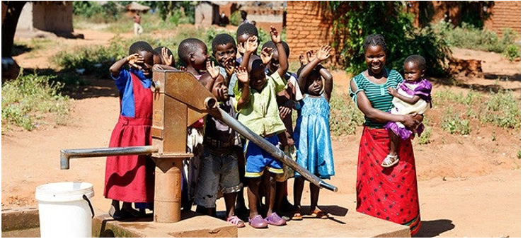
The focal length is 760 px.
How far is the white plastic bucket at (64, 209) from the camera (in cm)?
387.9
